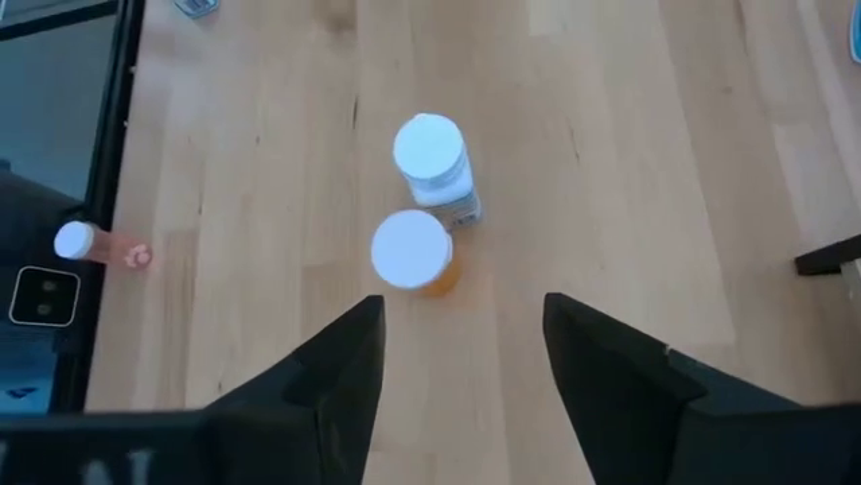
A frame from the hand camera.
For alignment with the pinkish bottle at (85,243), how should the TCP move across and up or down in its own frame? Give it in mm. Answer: 259 mm to the left / 54 mm down.
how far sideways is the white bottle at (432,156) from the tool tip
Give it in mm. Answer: 10 mm to the left.
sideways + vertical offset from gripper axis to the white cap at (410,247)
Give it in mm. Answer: 22 mm to the left / 34 mm down.
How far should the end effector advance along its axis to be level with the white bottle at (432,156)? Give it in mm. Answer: 143 mm.
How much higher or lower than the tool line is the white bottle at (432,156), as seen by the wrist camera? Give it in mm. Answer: 15 mm up.
